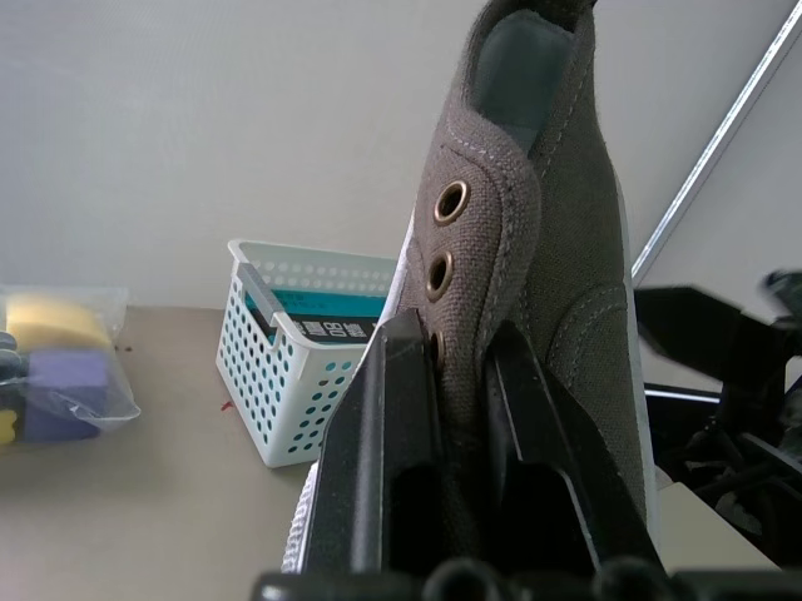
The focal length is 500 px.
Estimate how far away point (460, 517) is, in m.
0.07
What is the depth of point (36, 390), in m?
0.33
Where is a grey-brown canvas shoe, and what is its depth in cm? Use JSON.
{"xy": [516, 238], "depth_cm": 7.5}
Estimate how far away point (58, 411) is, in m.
0.35
